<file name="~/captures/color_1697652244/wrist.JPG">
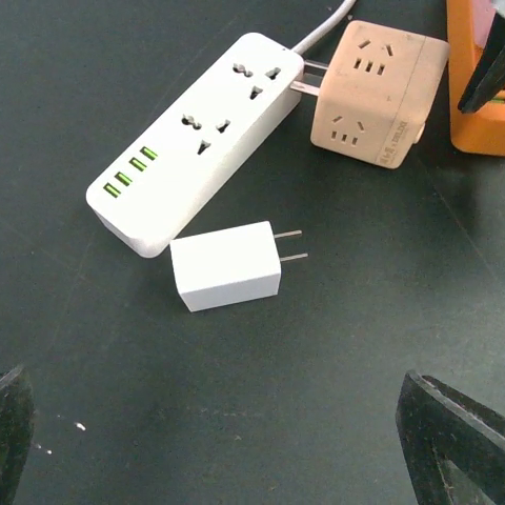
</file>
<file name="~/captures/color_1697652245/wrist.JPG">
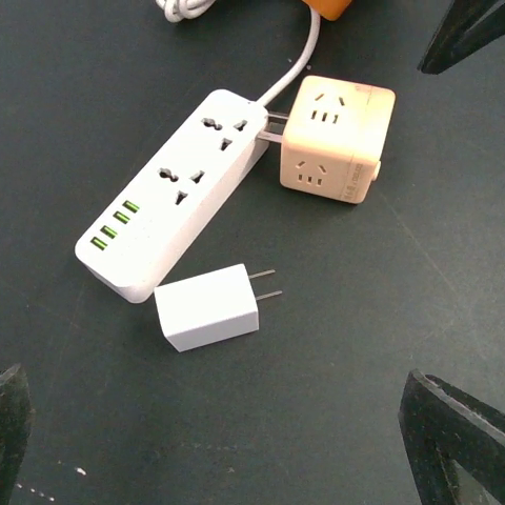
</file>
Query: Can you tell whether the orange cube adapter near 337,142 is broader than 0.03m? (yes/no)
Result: Yes
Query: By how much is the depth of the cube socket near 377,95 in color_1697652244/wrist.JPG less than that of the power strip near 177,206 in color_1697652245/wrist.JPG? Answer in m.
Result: 0.049
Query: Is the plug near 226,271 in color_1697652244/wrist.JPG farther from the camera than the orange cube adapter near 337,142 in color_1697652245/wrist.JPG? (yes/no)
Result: No
